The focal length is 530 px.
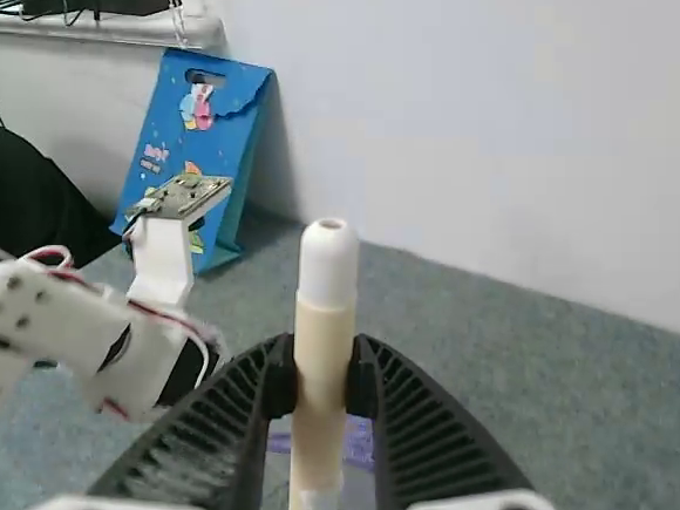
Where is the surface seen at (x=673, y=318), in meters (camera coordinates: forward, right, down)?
(0.514, 0.329, 0.063)

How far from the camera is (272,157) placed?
73.0cm

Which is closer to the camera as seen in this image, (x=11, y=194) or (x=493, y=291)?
(x=493, y=291)

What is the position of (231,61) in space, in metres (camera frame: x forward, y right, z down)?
(0.679, -0.138, -0.247)

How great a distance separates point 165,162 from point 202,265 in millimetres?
176

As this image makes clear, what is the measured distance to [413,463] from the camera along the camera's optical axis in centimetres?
8.7

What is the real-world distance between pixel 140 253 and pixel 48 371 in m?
0.399

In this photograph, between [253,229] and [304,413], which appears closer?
[304,413]

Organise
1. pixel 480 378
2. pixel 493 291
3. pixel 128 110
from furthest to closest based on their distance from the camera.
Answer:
pixel 128 110
pixel 493 291
pixel 480 378

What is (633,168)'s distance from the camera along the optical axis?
1.518ft

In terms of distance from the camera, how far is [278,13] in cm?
60.5

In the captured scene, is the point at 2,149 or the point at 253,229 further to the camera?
the point at 2,149

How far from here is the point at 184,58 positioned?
726mm

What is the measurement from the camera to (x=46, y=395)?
1.803 ft

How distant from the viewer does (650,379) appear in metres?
0.470

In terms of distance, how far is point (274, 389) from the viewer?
0.116 meters

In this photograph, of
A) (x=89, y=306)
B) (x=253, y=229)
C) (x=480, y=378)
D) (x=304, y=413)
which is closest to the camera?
(x=304, y=413)

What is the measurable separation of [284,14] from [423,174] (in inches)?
9.48

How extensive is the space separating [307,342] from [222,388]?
0.022m

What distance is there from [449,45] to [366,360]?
458 mm

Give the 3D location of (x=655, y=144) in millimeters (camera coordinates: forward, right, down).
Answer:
(442, 269, -94)

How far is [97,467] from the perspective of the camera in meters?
0.472

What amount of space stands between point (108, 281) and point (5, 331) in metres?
0.537
